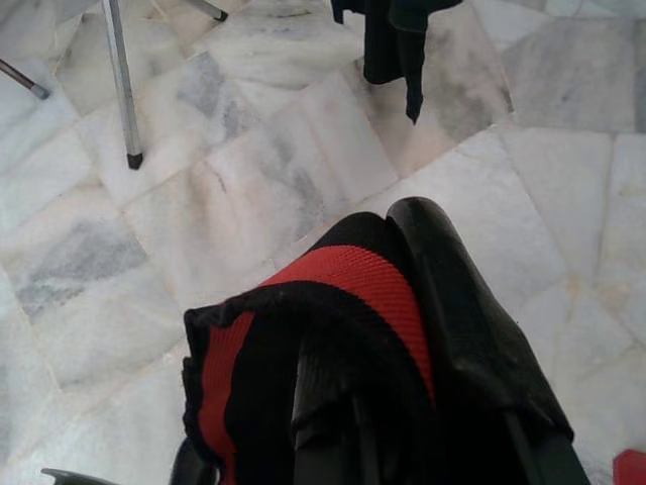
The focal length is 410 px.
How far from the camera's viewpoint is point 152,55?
0.985 m

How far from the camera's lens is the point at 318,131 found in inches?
34.36

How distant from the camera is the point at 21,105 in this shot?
0.958m

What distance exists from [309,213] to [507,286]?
0.390 m

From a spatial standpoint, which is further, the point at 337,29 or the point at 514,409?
the point at 337,29

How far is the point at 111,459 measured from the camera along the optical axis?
26.75 inches

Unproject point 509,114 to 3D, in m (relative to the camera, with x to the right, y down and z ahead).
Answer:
(0.390, -0.256, 0.859)

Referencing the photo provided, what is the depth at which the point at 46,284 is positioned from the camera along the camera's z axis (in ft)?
2.632

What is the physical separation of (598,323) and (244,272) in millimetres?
634

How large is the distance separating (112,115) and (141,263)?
1.221 feet

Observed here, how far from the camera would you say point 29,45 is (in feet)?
3.364

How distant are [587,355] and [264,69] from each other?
2.839ft

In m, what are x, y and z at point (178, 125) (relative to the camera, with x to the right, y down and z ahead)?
(-0.322, -0.245, 0.903)

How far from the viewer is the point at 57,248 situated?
32.45 inches

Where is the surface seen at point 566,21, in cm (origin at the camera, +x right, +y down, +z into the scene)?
(55.7, -49.2, 93.7)

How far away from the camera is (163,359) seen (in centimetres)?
73.3

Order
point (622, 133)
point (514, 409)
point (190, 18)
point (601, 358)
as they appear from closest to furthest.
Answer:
point (514, 409)
point (601, 358)
point (622, 133)
point (190, 18)

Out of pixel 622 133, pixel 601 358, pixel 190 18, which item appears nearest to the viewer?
pixel 601 358

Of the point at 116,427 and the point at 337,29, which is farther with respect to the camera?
the point at 337,29

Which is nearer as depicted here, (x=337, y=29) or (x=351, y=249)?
(x=351, y=249)

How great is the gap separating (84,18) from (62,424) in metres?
0.960

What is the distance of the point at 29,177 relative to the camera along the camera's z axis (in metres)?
0.887

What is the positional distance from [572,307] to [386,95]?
1.829ft
